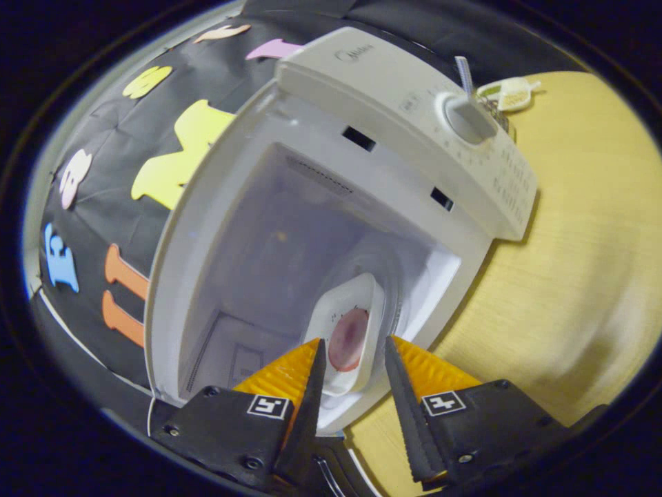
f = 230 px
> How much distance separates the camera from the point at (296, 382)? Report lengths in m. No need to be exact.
0.08
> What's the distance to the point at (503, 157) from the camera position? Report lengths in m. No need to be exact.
0.11
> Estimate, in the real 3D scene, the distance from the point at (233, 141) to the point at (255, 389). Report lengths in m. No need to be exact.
0.13
